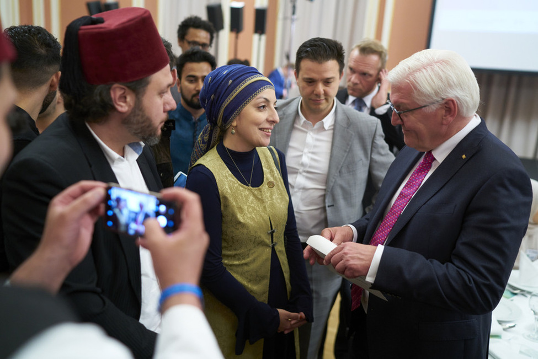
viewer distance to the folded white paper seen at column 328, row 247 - 1.54 m
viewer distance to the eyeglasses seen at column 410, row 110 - 1.52 m
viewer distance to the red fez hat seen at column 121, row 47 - 1.27 m
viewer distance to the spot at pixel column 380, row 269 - 1.43 m
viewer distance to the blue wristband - 0.91 m
